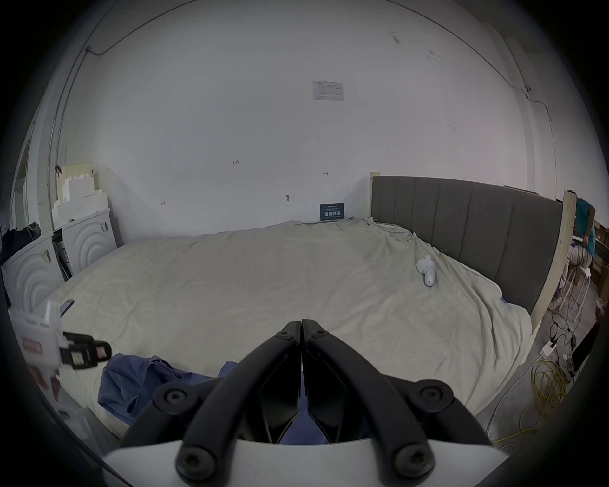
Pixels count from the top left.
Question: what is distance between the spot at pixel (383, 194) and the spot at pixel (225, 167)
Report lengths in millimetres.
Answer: 1037

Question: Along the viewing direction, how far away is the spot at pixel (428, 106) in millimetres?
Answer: 1044

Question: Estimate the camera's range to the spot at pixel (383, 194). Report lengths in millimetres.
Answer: 996

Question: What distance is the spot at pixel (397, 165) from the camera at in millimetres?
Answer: 1217

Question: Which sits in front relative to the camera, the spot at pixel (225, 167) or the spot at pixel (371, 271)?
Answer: spot at pixel (371, 271)

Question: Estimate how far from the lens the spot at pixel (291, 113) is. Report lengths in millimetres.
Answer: 1015

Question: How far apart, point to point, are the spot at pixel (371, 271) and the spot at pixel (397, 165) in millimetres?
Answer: 1114

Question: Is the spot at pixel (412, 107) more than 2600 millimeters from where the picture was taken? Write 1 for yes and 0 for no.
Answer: 0

